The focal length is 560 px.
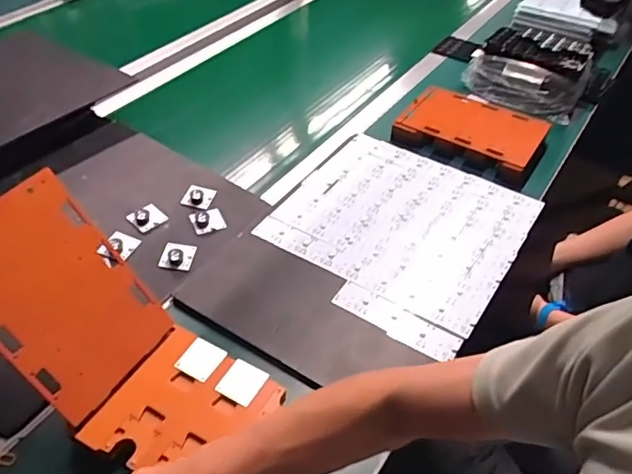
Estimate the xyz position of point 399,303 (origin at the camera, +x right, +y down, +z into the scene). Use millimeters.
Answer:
(111, 89, 746)

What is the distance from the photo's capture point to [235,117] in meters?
1.70

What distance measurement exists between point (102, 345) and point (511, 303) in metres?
0.71

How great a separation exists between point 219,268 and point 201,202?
138 millimetres

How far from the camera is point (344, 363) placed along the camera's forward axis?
0.69 meters

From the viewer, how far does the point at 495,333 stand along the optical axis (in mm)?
987

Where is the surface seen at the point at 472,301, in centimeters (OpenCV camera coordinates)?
(20.9, 8.5, 74.4)

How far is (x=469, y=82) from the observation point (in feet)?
3.59

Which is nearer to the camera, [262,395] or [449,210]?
[262,395]

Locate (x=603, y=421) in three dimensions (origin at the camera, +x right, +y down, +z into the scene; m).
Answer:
(0.158, 0.102, 0.308)

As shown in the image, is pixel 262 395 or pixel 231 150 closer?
pixel 262 395

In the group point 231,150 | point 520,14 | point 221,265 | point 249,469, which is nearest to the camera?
point 249,469

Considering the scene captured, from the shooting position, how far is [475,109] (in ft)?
3.31

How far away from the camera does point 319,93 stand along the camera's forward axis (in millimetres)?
1756

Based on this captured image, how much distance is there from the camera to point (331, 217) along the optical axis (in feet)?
2.83

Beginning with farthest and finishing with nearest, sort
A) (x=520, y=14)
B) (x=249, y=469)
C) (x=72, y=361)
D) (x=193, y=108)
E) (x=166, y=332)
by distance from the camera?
(x=193, y=108) → (x=520, y=14) → (x=166, y=332) → (x=72, y=361) → (x=249, y=469)

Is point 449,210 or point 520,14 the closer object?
point 449,210

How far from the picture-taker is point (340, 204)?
2.911 ft

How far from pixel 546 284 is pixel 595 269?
9.4cm

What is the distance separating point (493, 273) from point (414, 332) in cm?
15.6

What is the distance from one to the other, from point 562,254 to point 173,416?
2.442 feet

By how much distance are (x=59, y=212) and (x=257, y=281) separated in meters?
0.28

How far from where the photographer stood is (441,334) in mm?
712
